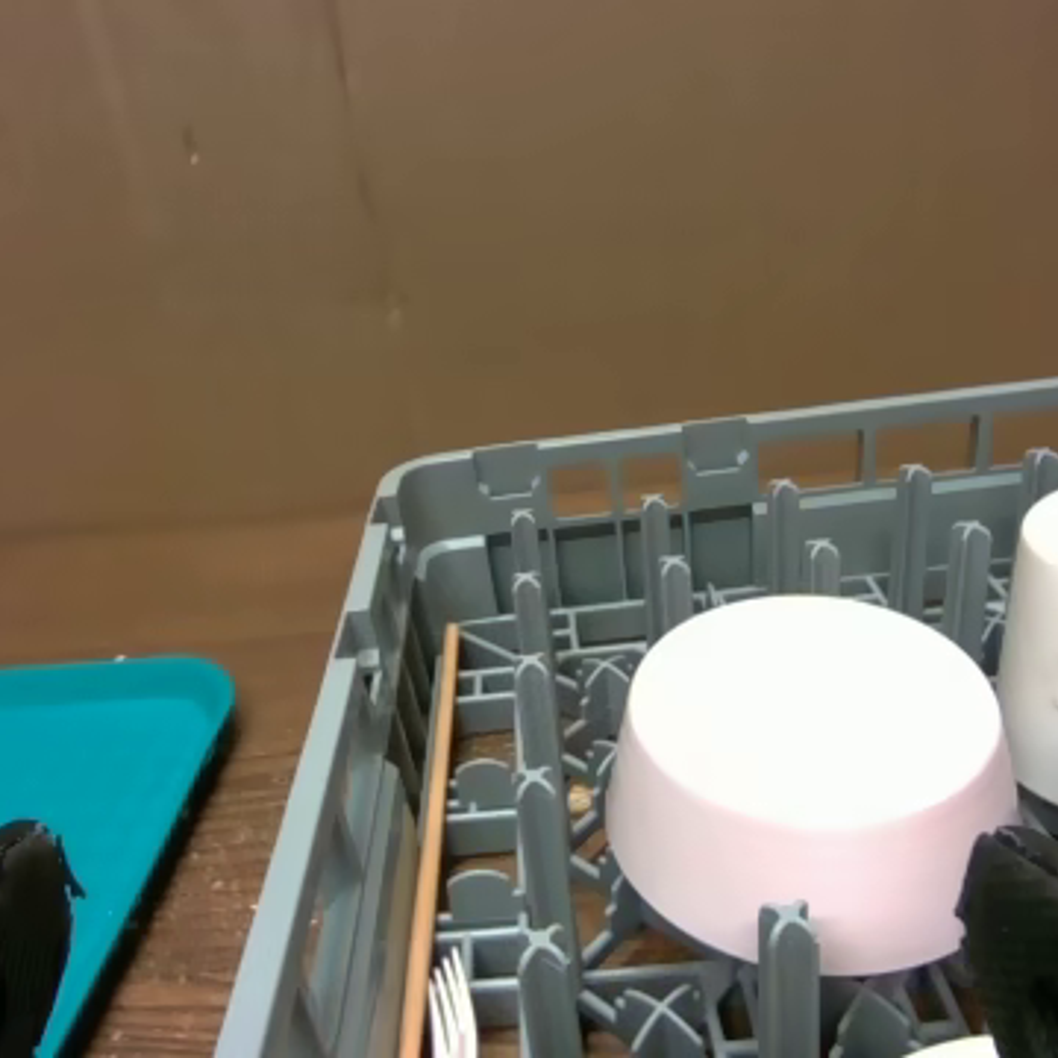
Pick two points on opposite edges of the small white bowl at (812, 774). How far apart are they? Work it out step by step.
True size ≈ 9.9 cm
Opposite edges: (621, 743), (1007, 824)
Size in the image = √((1007 − 621)² + (824 − 743)²) = 394 px
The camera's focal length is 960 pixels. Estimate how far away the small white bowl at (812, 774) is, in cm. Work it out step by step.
Distance from the camera = focal length × true size ÷ size in the image = 960 × 9.9 ÷ 394 = 24.1 cm
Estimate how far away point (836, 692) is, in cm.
25.7
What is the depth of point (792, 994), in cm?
20.1
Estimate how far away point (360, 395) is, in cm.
62.4
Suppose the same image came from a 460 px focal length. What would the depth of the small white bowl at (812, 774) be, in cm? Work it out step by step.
Distance from the camera = focal length × true size ÷ size in the image = 460 × 9.9 ÷ 394 = 11.6 cm
